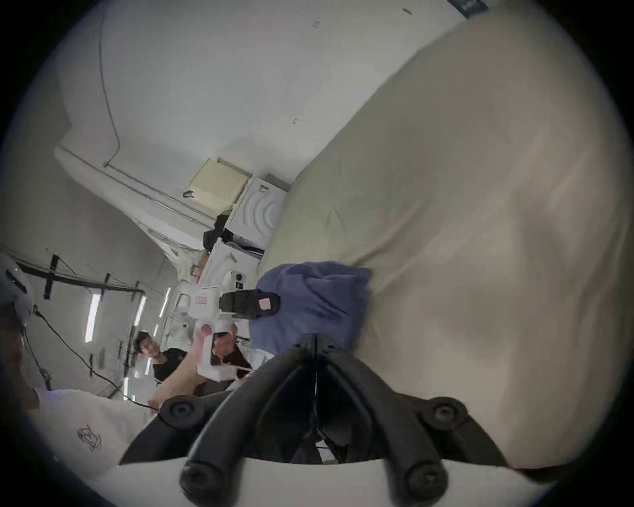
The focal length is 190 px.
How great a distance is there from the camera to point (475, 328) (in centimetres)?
10.7

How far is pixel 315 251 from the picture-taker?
0.439 metres

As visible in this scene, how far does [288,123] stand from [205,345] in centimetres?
129.9

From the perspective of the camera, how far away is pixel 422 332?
0.492ft

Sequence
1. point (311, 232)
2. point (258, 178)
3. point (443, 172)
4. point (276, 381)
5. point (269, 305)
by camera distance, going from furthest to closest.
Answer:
point (258, 178), point (311, 232), point (269, 305), point (443, 172), point (276, 381)

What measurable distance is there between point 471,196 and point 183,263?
1.591m

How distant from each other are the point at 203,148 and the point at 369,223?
187.3cm

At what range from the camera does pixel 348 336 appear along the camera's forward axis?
0.221m

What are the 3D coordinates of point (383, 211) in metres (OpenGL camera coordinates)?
(0.103, 0.066, -0.272)

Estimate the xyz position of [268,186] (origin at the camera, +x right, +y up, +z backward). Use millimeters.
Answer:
(-412, 565, -1486)

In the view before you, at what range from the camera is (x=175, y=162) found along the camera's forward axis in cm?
164.2

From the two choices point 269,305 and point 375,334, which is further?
point 269,305

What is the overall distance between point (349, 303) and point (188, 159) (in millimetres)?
2256

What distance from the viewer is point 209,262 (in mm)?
1132

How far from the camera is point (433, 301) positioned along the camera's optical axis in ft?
0.504

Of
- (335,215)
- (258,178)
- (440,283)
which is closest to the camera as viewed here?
(440,283)

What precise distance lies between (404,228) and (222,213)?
5.643 feet

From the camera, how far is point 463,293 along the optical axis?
129 millimetres

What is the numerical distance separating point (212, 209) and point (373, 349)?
5.864 feet

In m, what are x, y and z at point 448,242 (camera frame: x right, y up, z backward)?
(0.133, 0.012, -0.160)

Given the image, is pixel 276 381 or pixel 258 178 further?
pixel 258 178

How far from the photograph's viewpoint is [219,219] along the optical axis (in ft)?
5.082

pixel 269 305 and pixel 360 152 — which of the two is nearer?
pixel 269 305
